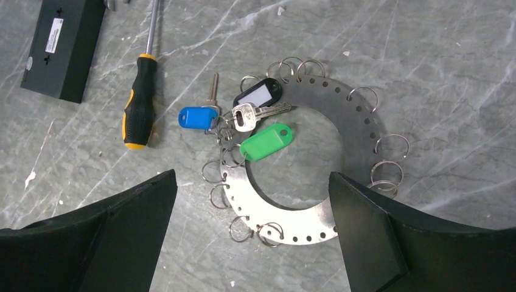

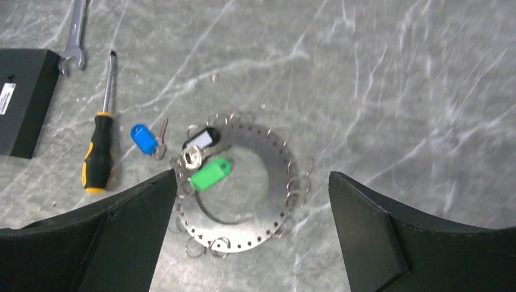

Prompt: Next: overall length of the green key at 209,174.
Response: 2.0 in

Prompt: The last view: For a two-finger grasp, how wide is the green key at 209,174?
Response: 0.9 in

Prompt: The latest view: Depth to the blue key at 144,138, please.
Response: 12.9 in

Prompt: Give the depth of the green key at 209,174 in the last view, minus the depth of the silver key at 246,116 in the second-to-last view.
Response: 2.3 in

